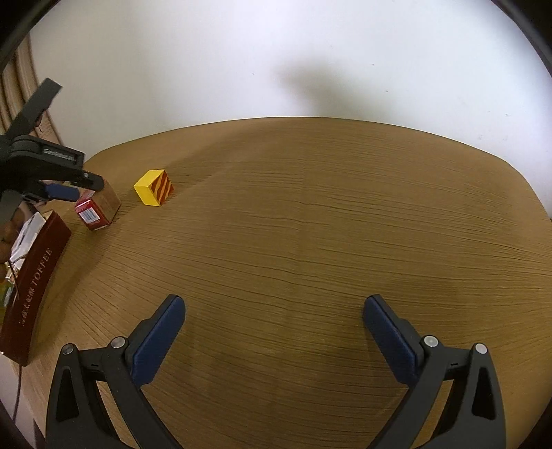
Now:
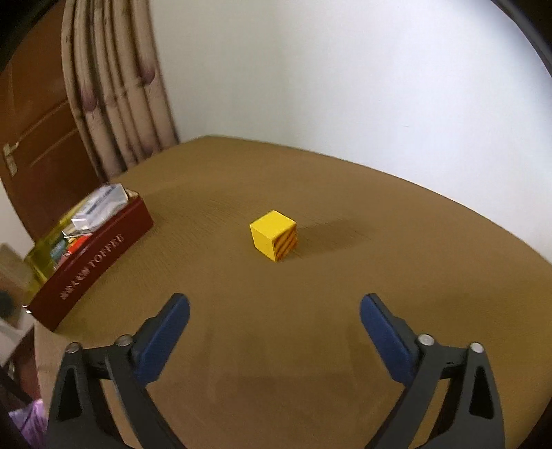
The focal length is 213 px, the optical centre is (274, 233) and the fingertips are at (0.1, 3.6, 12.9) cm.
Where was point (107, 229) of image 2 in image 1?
[36, 247]
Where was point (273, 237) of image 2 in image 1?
[149, 184]
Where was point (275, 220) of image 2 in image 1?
[150, 174]
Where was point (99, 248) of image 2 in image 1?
[35, 266]
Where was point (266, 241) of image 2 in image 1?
[146, 190]
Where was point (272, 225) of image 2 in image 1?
[148, 178]
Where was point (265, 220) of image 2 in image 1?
[143, 177]
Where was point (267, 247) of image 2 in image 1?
[149, 196]
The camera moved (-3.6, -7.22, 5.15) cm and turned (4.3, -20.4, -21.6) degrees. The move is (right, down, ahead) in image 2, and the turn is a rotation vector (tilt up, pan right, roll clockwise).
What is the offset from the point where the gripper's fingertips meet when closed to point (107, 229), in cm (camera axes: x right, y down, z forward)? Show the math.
In image 1: (36, 247)
Lens distortion: too large to triangulate
Depth ≈ 21.2 cm
Right of the camera ≈ -21.5 cm
Down from the camera ≈ -0.5 cm
Offset = (right, down, depth) - fingertips = (-21.5, -0.5, 21.2) - (0.1, 3.6, 12.9) = (-21.6, -4.1, 8.3) cm
Would closing now pinch that exact spot? no
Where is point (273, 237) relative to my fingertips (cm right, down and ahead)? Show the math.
In image 1: (149, 184)
Lens distortion: too large to triangulate
Depth ≈ 18.4 cm
Right of the camera = (x - centre x) × depth / focal length = (273 - 274) × 18.4 / 213 = -0.1 cm
Down from the camera = (y - centre y) × depth / focal length = (237 - 233) × 18.4 / 213 = 0.3 cm
Offset = (right, down, depth) - fingertips = (-0.1, 0.3, 18.4) - (0.1, 3.6, 12.9) = (-0.2, -3.3, 5.5) cm
Would closing now pinch that exact spot? no
